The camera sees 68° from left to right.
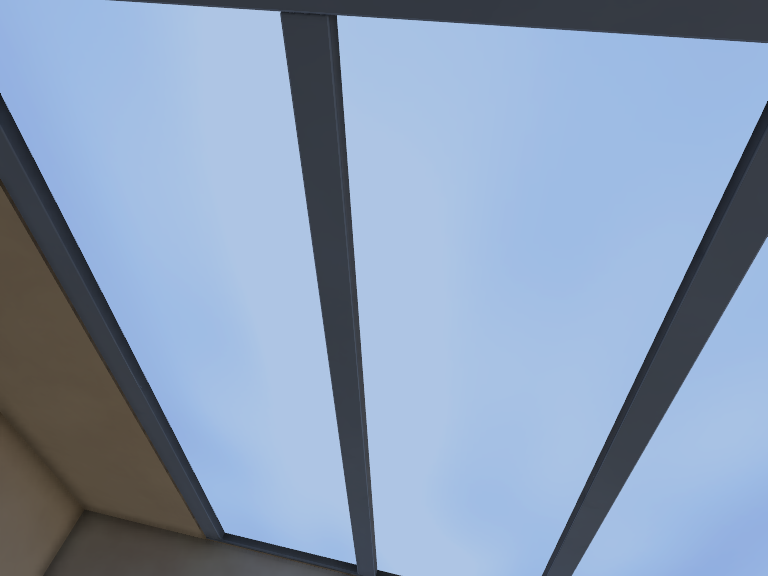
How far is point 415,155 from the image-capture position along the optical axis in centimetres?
45.2

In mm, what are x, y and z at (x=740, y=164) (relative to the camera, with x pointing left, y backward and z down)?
(-245, -392, -85)

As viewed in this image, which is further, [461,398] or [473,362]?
[461,398]

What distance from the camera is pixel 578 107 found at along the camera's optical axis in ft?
1.299

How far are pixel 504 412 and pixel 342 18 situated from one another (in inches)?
17.95

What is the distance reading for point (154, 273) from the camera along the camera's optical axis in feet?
2.078

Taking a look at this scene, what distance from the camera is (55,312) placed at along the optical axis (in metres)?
0.699

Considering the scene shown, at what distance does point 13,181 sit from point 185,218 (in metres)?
0.171

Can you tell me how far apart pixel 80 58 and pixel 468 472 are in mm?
644

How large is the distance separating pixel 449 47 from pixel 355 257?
0.218 m

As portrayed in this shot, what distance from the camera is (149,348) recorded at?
0.744 m

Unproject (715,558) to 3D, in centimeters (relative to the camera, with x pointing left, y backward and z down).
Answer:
(-45.0, -77.4, 36.8)

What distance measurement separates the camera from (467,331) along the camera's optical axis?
579mm

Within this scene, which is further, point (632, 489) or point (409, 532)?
point (409, 532)

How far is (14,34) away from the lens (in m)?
0.462

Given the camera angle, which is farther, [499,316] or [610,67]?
[499,316]

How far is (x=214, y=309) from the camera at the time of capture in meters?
0.653

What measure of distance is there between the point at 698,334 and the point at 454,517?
20.49 inches

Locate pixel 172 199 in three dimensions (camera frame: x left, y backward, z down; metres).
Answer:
(0.204, -0.548, -0.085)

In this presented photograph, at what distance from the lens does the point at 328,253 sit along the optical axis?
1.723 feet

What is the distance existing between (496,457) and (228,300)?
15.27 inches

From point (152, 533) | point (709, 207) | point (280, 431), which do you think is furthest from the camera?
point (152, 533)

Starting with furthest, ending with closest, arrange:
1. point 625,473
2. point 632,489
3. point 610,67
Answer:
point 632,489
point 625,473
point 610,67
